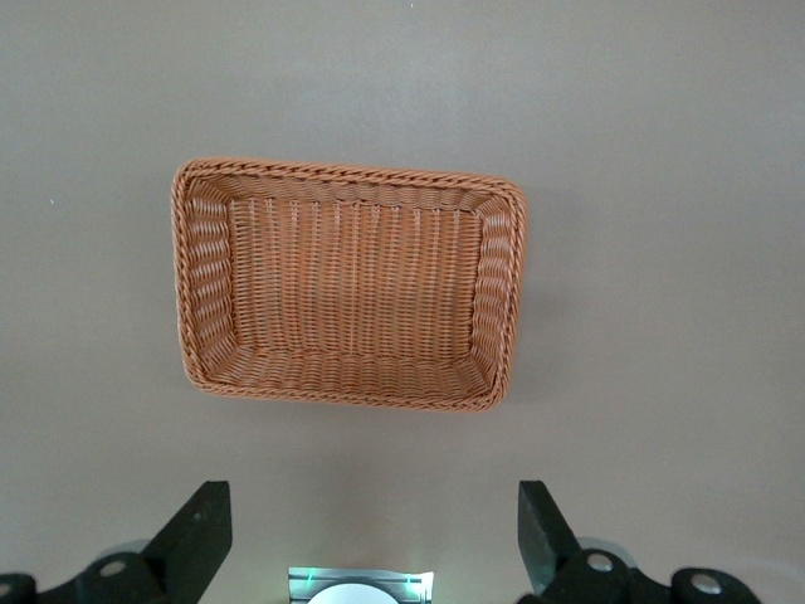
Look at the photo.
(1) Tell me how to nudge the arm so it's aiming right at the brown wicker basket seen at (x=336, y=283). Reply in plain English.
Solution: For a straight-on approach to the brown wicker basket, shift the end effector 69 millimetres to the left and 55 millimetres up.
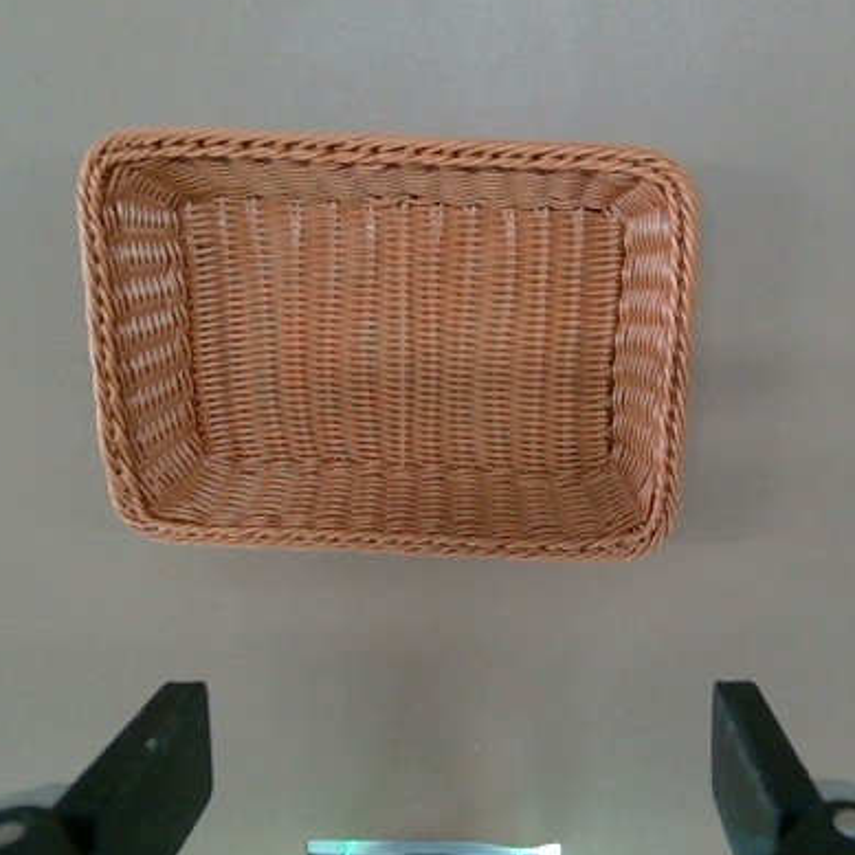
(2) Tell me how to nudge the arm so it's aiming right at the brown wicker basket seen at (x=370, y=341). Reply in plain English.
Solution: For a straight-on approach to the brown wicker basket, shift the end effector 85 millimetres to the left and 52 millimetres up.
